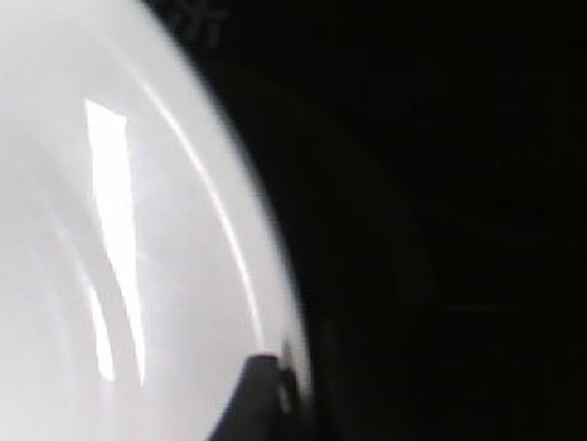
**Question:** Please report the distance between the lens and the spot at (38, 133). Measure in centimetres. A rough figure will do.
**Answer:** 13 centimetres.

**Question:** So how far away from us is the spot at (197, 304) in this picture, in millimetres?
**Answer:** 125 millimetres.

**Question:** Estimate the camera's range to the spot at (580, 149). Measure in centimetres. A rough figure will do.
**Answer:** 17 centimetres.

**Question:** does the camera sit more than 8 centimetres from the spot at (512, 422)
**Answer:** Yes.

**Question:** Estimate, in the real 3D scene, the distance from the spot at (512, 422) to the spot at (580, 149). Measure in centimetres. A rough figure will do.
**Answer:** 6 centimetres.

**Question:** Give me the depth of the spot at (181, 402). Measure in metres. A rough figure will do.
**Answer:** 0.13 metres.

